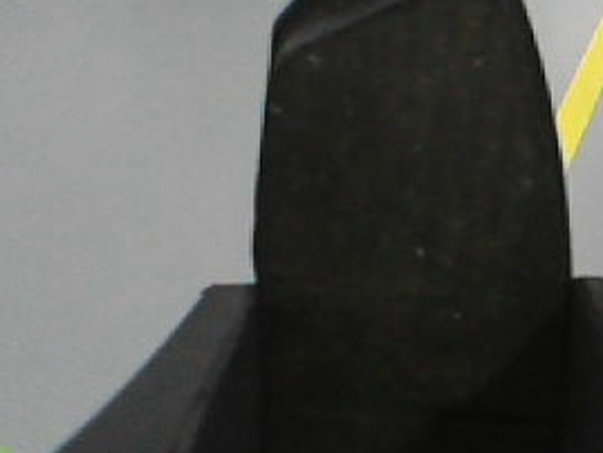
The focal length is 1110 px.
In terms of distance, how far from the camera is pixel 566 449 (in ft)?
0.410

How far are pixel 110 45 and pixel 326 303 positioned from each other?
6.933 feet

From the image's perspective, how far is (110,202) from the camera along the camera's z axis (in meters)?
1.797

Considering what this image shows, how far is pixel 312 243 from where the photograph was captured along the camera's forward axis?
0.411 ft

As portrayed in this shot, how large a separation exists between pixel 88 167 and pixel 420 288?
1.796m

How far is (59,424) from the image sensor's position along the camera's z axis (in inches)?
57.39

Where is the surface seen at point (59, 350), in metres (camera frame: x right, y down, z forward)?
(-0.322, 0.163, 1.568)

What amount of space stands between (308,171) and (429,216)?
0.047 ft

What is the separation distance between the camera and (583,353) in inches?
4.66

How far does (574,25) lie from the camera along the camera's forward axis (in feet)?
6.535

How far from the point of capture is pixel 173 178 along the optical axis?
182.1 centimetres

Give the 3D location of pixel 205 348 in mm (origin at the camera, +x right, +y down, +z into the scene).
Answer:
(-10, 12, 116)

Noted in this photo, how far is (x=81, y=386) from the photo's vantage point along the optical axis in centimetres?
150.7

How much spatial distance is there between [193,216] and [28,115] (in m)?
0.474

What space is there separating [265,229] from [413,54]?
1.02 inches

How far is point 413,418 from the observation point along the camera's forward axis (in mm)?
129

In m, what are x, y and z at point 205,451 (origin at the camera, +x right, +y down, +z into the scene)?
(-0.008, 0.019, 0.101)
